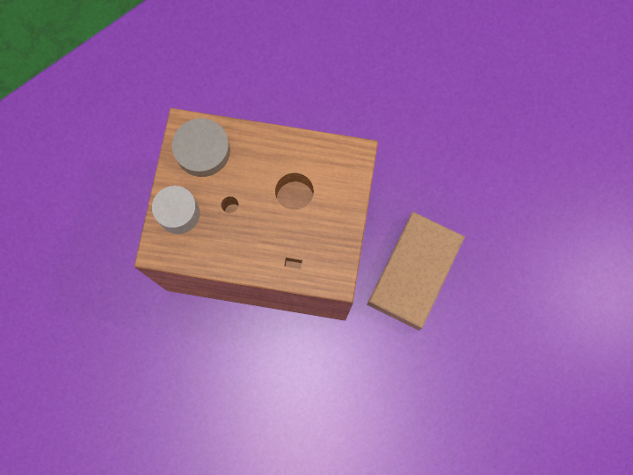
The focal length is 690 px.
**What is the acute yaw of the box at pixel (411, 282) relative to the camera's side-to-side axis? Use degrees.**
63 deg

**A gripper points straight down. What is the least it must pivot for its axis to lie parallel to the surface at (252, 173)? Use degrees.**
90 deg

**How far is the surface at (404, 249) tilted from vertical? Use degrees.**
90 deg

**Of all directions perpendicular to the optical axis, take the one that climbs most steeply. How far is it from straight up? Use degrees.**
77 deg

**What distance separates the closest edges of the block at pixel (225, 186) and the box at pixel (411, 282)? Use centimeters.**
1 centimetre

